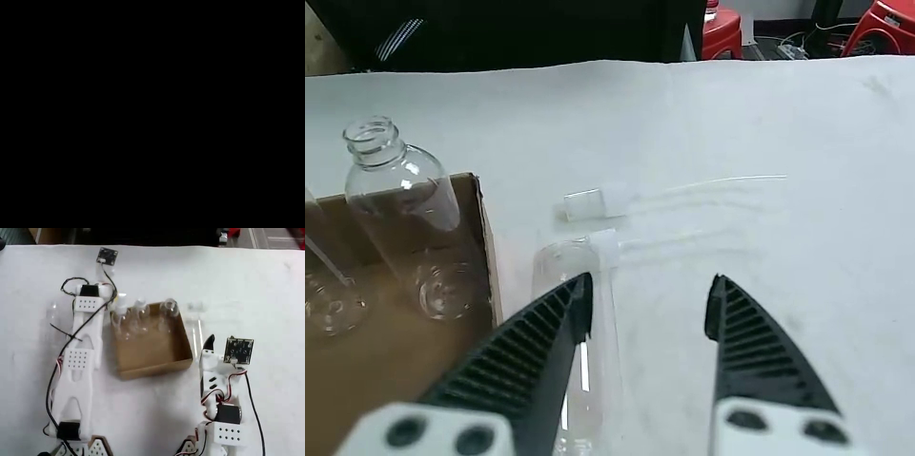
Please give distance of the spot at pixel x=536, y=252 from the spot at pixel x=707, y=171. I need it in centimeters. Answer: approx. 14.4 cm
Please give distance of the spot at pixel x=529, y=113 from the spot at pixel x=839, y=381. I need it in centimeters. Answer: approx. 30.6 cm
Please give distance of the spot at pixel x=644, y=212 from the spot at pixel x=654, y=441. I need it in centimeters. Answer: approx. 14.7 cm
What's the distance from my viewpoint to the spot at pixel x=729, y=163, in centimeters? Answer: approx. 33.2 cm
Is the gap between the camera and the spot at pixel x=707, y=171 smaller than 10 cm? (Y/N) Answer: N
Depth reading at the spot at pixel x=529, y=113, in centimeters? Answer: approx. 37.9 cm
Which one is closer up, the spot at pixel x=654, y=441 or the spot at pixel x=536, y=252? Answer: the spot at pixel x=654, y=441
